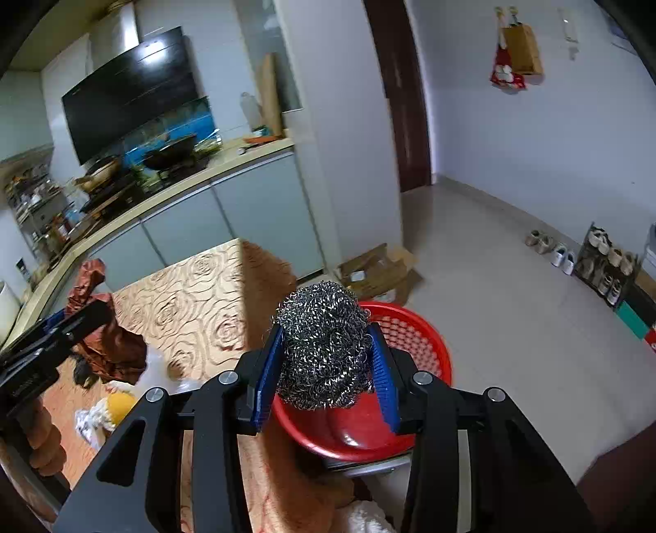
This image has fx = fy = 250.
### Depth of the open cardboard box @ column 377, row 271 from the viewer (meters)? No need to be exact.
1.03 m

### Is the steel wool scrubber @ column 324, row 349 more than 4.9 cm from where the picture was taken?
Yes

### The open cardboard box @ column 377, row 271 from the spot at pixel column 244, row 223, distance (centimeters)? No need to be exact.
62 cm

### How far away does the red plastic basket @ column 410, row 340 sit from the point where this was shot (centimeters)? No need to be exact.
31 cm

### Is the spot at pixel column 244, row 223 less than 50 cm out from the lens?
No

